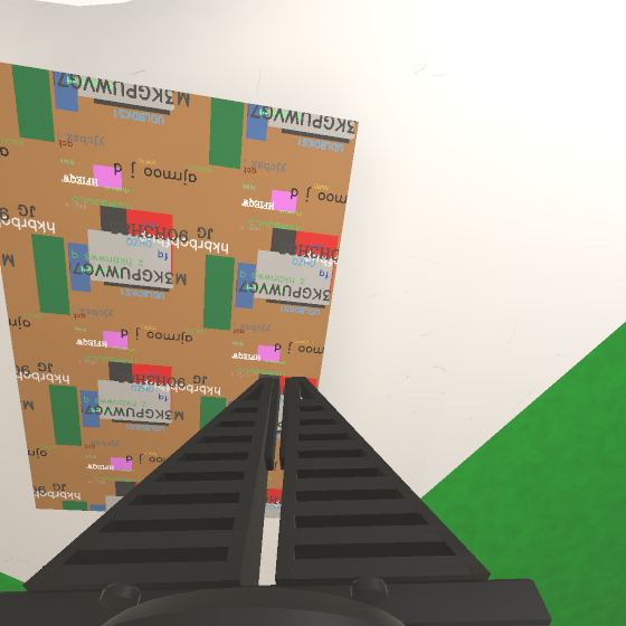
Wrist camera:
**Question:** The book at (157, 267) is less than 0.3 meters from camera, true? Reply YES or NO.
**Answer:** YES

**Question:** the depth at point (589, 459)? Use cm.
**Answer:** 116.3 centimeters

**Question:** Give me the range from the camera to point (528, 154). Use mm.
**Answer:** 185 millimeters

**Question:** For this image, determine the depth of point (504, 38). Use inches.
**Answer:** 6.6 inches

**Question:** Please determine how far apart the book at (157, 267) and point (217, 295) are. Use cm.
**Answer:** 3.0 centimeters

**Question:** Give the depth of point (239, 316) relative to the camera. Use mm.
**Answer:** 171 millimeters

